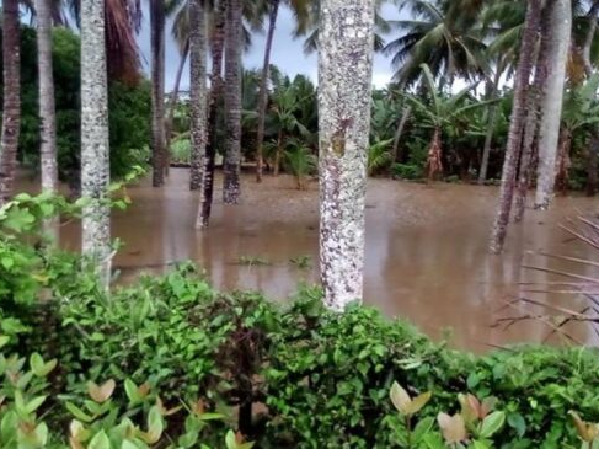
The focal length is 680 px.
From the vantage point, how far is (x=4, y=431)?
1877 millimetres

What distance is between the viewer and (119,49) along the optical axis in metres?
11.5

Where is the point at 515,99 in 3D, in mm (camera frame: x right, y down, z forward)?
(3975, -2311, 12915)

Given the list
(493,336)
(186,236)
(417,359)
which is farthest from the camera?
(186,236)

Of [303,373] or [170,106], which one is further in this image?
[170,106]

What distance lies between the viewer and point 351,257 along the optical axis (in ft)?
17.5

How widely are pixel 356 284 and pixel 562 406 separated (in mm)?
2528

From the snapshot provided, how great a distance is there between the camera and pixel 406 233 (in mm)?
14892

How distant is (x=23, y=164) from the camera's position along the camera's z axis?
57.3 ft

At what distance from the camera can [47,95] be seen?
11.3 m

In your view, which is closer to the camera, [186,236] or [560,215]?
[186,236]

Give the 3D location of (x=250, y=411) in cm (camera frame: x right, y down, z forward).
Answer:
(-25, 96, 352)

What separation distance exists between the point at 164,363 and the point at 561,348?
1.91m

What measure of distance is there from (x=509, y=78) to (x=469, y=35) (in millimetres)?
2599

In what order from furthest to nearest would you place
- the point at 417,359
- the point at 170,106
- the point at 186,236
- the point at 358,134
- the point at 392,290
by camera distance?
1. the point at 170,106
2. the point at 186,236
3. the point at 392,290
4. the point at 358,134
5. the point at 417,359

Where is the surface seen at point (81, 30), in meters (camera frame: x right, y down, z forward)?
(-2.67, -2.39, 8.26)

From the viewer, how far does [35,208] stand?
11.2ft

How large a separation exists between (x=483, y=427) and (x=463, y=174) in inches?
950

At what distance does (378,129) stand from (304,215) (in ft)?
38.7

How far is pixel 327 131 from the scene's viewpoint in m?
5.17

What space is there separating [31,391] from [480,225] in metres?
14.4

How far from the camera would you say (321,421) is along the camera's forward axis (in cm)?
335

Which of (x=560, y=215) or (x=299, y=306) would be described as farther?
(x=560, y=215)
